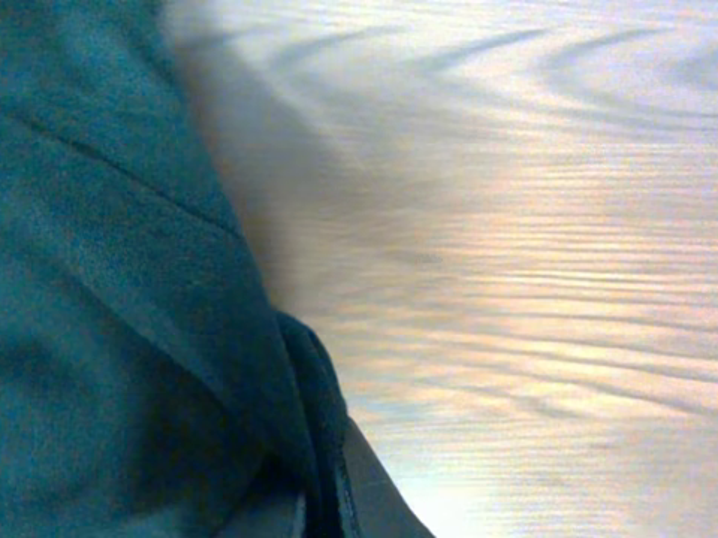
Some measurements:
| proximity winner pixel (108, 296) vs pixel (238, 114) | pixel (108, 296) |
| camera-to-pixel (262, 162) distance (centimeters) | 33.1 |
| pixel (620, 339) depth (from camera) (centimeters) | 32.1 |
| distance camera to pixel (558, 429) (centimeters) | 30.2 |
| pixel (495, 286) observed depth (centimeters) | 32.3 |
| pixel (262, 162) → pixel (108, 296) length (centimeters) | 13.4 |
